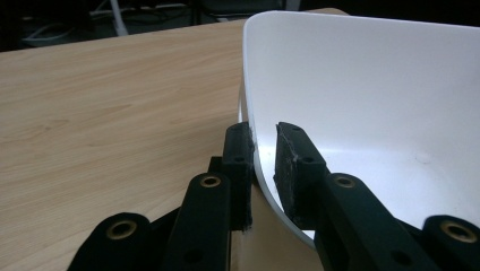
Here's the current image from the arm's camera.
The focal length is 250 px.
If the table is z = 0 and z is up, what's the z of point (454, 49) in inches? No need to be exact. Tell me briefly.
Its height is 5 inches.
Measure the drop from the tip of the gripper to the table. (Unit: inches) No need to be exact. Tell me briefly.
The tips are 5 inches up.
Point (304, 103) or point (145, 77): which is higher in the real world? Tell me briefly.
It's point (304, 103).
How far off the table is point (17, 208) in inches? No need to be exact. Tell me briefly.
It's 0 inches up.
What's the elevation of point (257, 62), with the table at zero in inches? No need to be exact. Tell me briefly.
It's 4 inches up.
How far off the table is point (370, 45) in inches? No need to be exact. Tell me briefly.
It's 5 inches up.
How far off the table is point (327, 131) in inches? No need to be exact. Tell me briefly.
It's 1 inch up.
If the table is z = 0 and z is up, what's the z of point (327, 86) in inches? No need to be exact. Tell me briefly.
Its height is 3 inches.
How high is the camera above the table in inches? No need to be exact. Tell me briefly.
The camera is at 8 inches.
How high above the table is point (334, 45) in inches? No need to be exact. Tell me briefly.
Its height is 5 inches.
